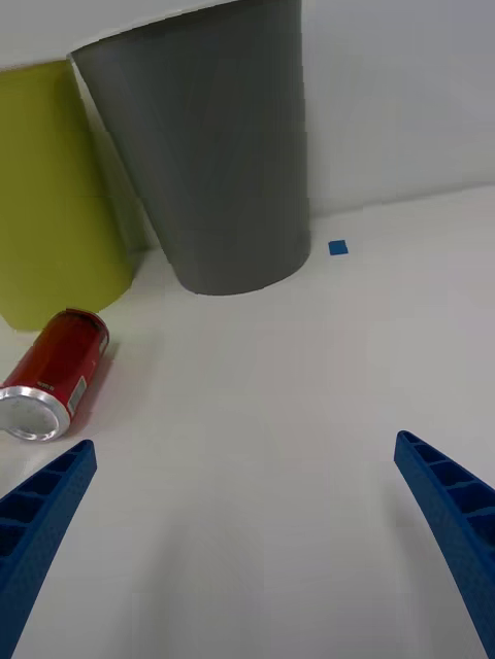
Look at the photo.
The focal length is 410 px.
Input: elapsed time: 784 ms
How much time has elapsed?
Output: The elapsed time is 784 ms.
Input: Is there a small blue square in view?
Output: Yes, there is a small blue square on the white surface.
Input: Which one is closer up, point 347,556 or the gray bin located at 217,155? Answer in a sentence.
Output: Comparing point 347,556 with the gray bin located at 217,155, the nearer to the camera is point 347,556.
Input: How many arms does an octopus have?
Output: An octopus has eight arms.
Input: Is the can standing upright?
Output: No, it's on its side.
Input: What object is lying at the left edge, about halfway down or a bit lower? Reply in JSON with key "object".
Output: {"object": "red can"}
